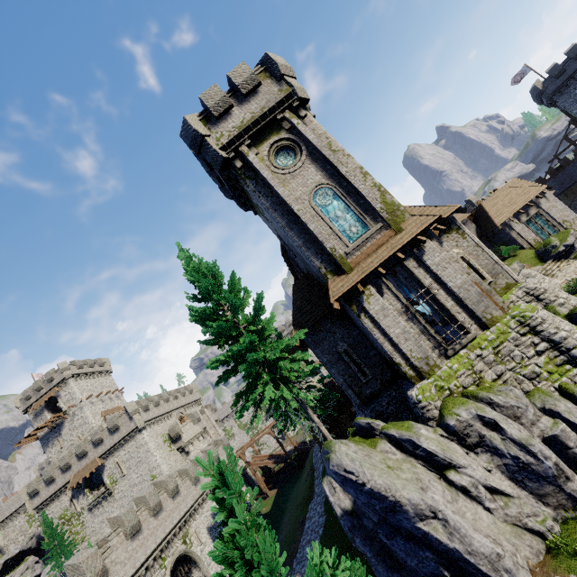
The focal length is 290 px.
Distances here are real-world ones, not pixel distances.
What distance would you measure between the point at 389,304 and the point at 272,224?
29.4ft

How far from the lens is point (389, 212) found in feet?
52.1

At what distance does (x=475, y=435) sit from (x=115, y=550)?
2552cm

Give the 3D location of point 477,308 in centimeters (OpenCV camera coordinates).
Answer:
(914, 98, 1396)

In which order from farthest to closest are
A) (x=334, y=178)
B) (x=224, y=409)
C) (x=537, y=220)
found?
(x=224, y=409)
(x=537, y=220)
(x=334, y=178)

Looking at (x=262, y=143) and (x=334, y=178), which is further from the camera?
(x=262, y=143)

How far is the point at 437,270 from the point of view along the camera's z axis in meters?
14.5

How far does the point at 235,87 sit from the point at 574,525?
2505cm

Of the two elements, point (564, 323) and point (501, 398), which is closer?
point (501, 398)

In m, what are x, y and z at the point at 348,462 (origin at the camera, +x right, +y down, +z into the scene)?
(2.46, 7.12, 11.84)

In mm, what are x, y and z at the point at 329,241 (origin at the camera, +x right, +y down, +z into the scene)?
(2199, -2538, 15469)

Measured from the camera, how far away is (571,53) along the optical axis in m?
41.9

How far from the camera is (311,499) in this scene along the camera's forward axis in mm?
30641

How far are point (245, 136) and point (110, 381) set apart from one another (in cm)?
6086

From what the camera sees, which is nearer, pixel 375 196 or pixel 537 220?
pixel 375 196

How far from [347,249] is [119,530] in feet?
87.7

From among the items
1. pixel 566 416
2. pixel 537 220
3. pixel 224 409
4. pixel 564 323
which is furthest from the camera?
pixel 224 409

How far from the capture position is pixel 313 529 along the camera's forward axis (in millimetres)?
26156

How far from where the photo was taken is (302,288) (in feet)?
64.8

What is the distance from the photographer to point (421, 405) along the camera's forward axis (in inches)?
516

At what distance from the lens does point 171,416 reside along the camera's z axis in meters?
49.7

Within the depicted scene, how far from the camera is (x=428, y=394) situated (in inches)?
515

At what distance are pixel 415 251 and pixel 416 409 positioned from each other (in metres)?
7.73
